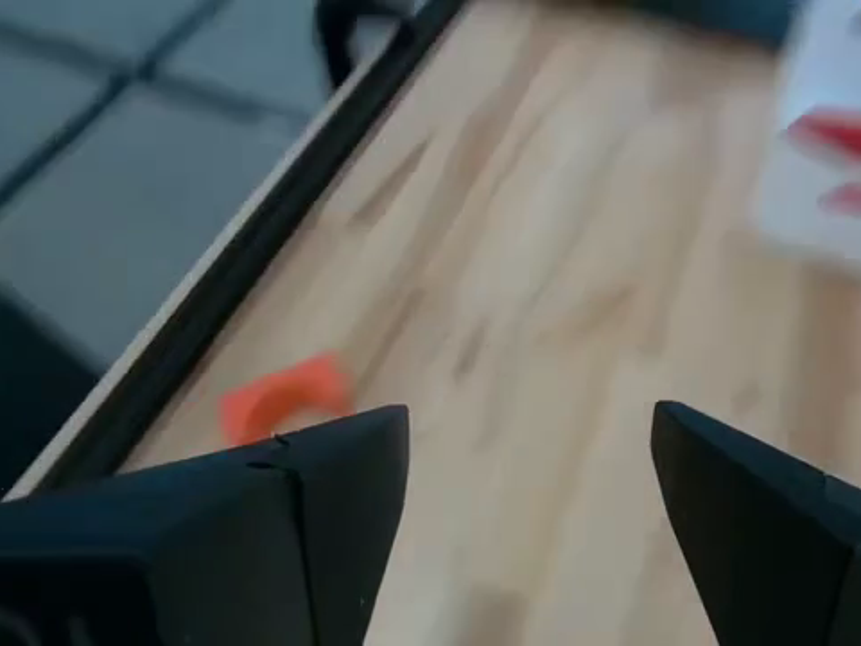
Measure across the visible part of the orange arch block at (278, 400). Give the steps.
True size ≈ 7.1 cm
Edge pixels: (221, 417), (347, 380)
Apparent size = √((347 - 221)² + (417 - 380)²) = 131 px
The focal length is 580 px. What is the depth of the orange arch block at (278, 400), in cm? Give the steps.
Depth = focal length · true size / apparent size = 580 · 7.1 / 131 = 31.4 cm
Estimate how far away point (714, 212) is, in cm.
41.2
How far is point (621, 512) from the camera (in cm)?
30.2
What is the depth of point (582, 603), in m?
0.28
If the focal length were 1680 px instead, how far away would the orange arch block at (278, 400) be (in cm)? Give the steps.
Depth = focal length · true size / apparent size = 1680 · 7.1 / 131 = 91.1 cm
